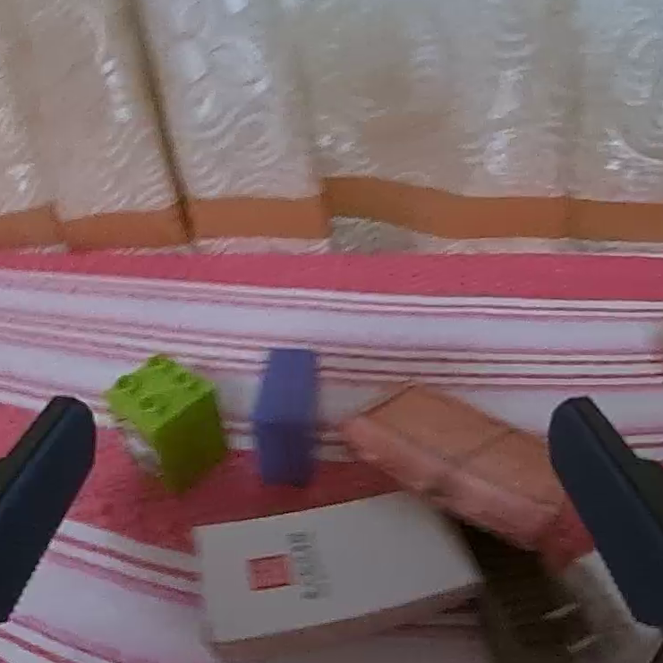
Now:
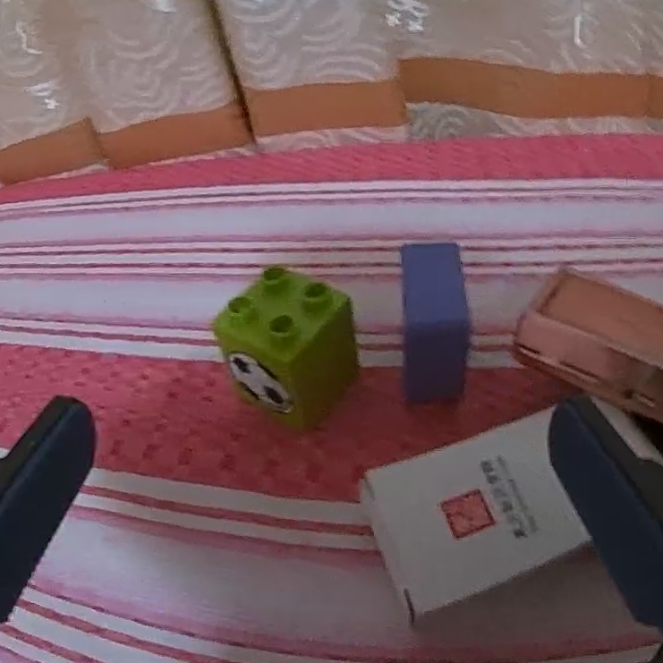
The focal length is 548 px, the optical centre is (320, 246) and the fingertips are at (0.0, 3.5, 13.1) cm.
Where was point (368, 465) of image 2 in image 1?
[201, 524]
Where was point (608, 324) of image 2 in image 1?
[427, 433]
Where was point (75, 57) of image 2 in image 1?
[44, 149]
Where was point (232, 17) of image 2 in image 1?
[176, 131]
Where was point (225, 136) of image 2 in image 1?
[167, 235]
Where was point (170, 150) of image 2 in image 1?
[121, 241]
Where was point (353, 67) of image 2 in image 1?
[277, 184]
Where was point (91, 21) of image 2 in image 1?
[59, 120]
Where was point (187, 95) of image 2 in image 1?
[136, 195]
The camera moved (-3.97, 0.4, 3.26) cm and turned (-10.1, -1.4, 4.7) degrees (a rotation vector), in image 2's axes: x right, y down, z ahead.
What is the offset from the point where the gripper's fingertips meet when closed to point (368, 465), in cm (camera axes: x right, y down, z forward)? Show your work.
Match in image 1: (201, 524)
Lens distortion: too large to triangulate
Estimated depth ≈ 16.0 cm
Right of the camera ≈ 1.5 cm
Down from the camera ≈ 6.8 cm
Offset = (right, down, depth) - fingertips = (1.5, 6.8, 16.0) - (0.0, 3.5, 13.1) = (1.5, 3.3, 2.9) cm
Would the fingertips close on that exact spot? no
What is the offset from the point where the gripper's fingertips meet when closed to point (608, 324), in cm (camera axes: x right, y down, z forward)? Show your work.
Match in image 1: (427, 433)
Lens distortion: too large to triangulate
Estimated depth ≈ 14.4 cm
Right of the camera ≈ 8.5 cm
Down from the camera ≈ 2.3 cm
Offset = (right, down, depth) - fingertips = (8.5, 2.3, 14.4) - (0.0, 3.5, 13.1) = (8.5, -1.2, 1.3) cm
Would the fingertips close on that exact spot? no
